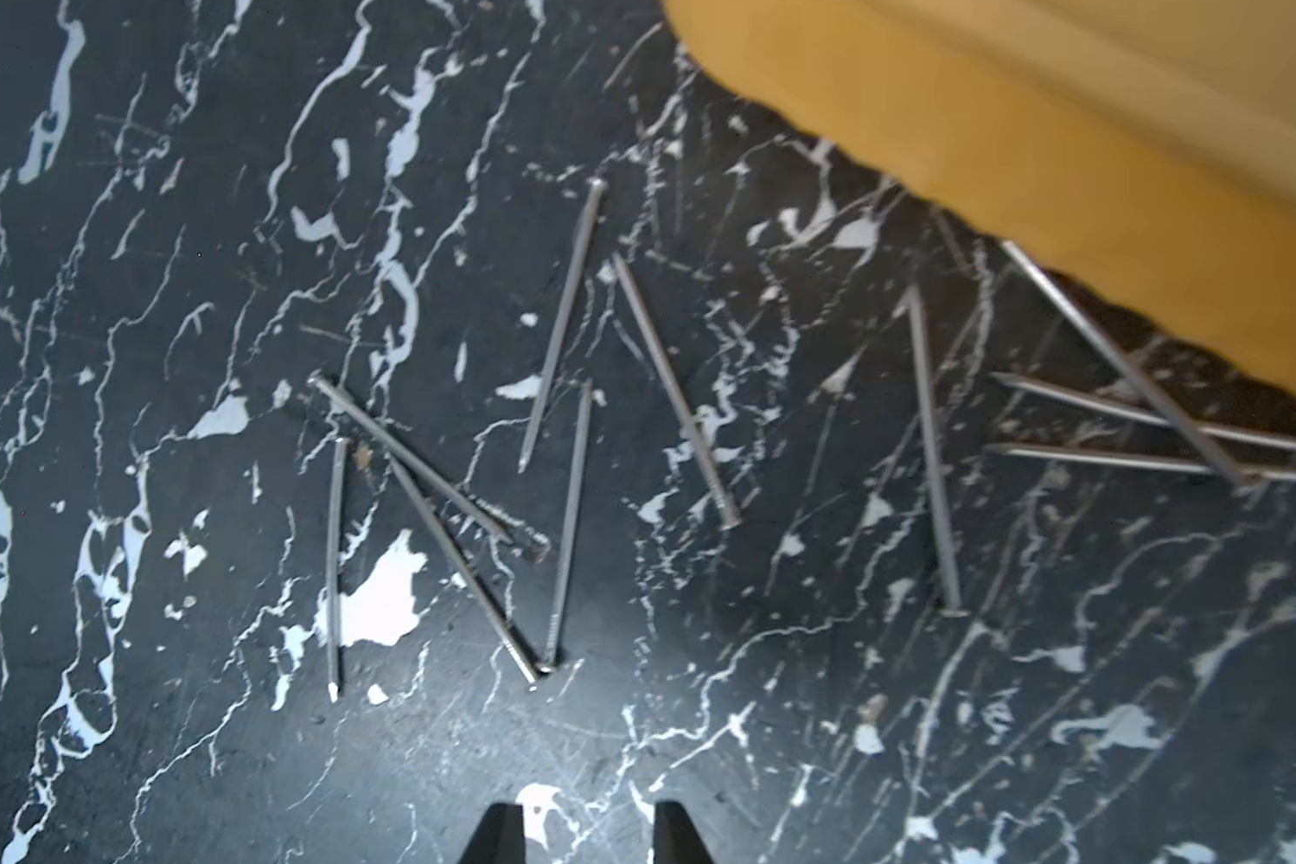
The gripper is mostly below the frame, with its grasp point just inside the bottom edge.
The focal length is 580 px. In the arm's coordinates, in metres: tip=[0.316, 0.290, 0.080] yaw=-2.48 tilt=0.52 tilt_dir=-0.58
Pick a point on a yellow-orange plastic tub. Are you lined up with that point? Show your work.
Yellow-orange plastic tub: pixel (1127, 179)
Spot straight below the gripper: (635, 704)
Error right in the image ≈ 0.085 m
Error up in the image ≈ 0.100 m
Image right, in the arm's axes = (cos(yaw), sin(yaw)) = (cos(-2.48), sin(-2.48)) = (-0.789, -0.614)
Image up, in the arm's axes = (-sin(yaw), cos(yaw)) = (0.614, -0.789)
Move = error right × image right + error up × image up = 0.085 × (-0.789, -0.614) + 0.100 × (0.614, -0.789) = (-0.006, -0.131) m
New position = tip + move = (0.316, 0.290) + (-0.006, -0.131) = (0.310, 0.159) m
Distance to move = √((-0.006)² + (-0.131)²) = 0.131 m
Lined up (within 0.02 m)? 0.131 ≥ 0.02, so no
